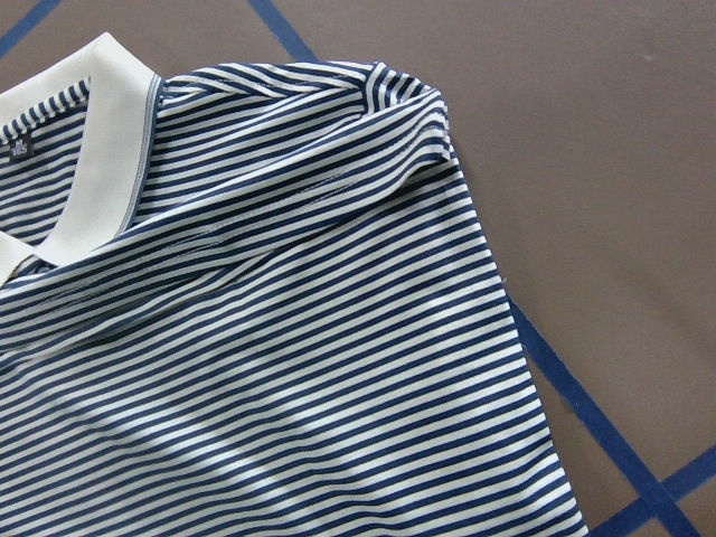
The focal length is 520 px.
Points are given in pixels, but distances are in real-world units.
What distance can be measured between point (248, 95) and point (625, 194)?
0.616ft

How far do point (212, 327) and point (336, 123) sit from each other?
0.117 meters

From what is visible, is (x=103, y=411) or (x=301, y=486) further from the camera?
(x=103, y=411)

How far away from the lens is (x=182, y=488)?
256 mm

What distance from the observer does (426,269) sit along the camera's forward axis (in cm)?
24.4

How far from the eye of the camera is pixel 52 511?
271 mm

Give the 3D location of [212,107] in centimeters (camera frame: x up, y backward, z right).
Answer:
(8.2, -26.6, -7.6)

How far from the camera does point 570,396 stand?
0.770 feet

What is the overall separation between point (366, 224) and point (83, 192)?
0.507 feet

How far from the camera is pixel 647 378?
0.752 ft

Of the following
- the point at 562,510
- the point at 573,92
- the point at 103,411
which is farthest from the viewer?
the point at 103,411

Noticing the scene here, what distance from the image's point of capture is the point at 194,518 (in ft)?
0.838

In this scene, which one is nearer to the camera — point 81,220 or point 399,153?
point 399,153

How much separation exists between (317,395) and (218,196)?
0.350 ft

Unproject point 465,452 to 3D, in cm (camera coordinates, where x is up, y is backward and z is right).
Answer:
(-8.3, -23.0, 4.7)

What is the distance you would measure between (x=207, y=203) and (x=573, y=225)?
0.173m

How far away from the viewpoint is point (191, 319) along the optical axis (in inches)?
10.22

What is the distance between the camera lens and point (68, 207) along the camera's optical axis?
0.909 feet

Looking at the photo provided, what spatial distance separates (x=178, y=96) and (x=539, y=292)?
206mm

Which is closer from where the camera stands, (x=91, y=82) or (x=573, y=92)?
(x=573, y=92)

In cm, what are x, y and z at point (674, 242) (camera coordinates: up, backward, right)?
(1.1, -23.1, 14.1)

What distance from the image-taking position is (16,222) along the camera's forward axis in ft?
0.947

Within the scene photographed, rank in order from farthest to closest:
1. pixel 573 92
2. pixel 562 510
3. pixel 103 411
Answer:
pixel 103 411, pixel 573 92, pixel 562 510
